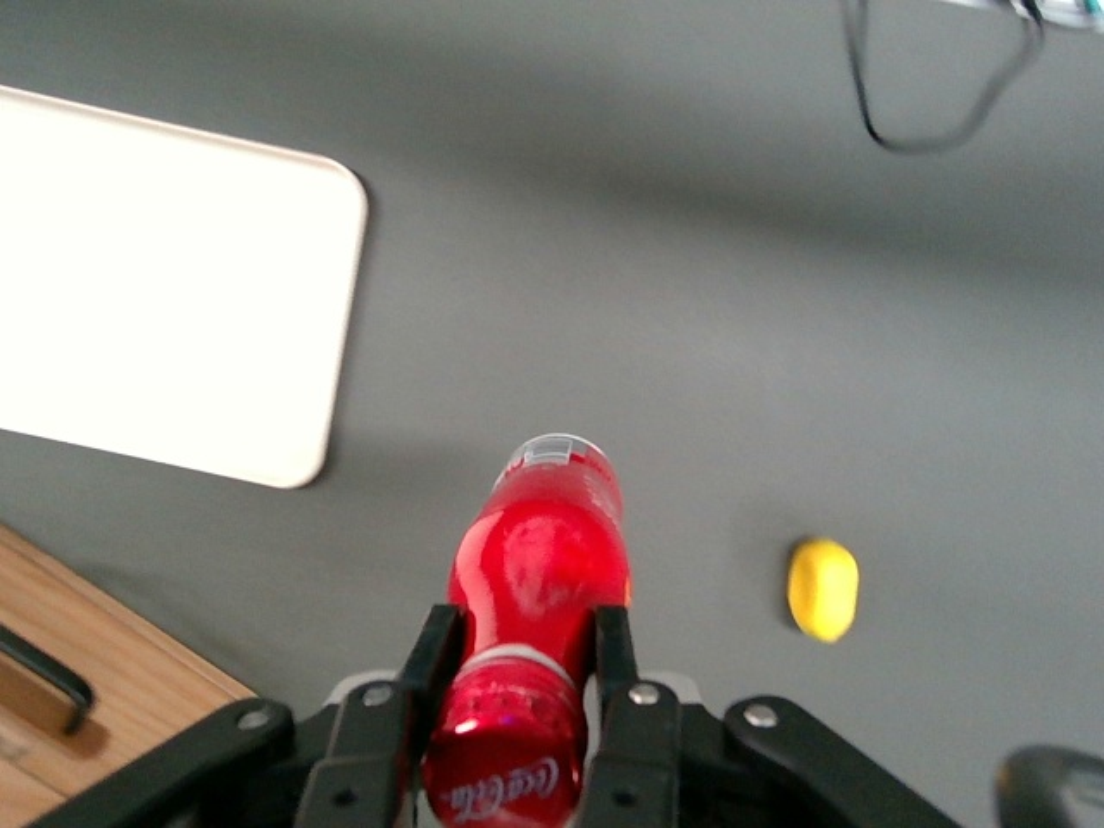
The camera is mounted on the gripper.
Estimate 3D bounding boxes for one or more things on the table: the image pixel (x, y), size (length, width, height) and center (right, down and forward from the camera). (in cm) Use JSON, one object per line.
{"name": "yellow object", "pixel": [823, 577], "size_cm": [7.6, 4.6, 4.3], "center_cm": [22.3, 14.3, 55.0]}

